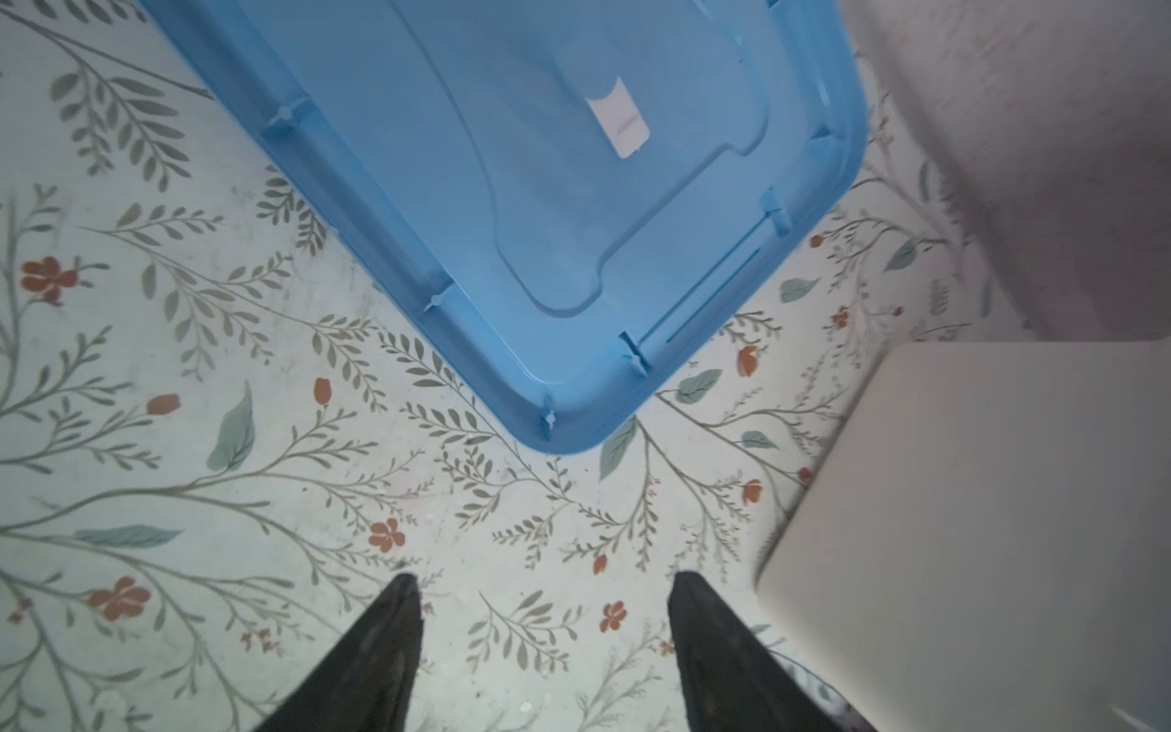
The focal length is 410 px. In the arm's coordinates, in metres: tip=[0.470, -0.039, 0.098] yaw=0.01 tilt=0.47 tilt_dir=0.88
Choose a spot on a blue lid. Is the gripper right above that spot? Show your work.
Blue lid: pixel (571, 169)
Where the gripper would land: (479, 457)
Offset right in the picture ≈ 0.040 m
Offset up in the picture ≈ 0.120 m
Picture right, in the arm's axes = (cos(yaw), sin(yaw)) = (cos(0.01), sin(0.01)) = (1.000, 0.010)
Picture up, in the arm's axes = (-sin(yaw), cos(yaw)) = (-0.010, 1.000)
Move = offset right · picture right + offset up · picture up = 0.040 · (1.000, 0.010) + 0.120 · (-0.010, 1.000) = (0.039, 0.120) m
Target = tip + move = (0.470, -0.039) + (0.039, 0.120) = (0.509, 0.081) m
Length of the move = √(0.039² + 0.120²) = 0.126 m
Lined up (within 0.02 m)? 0.126 ≥ 0.02, so no
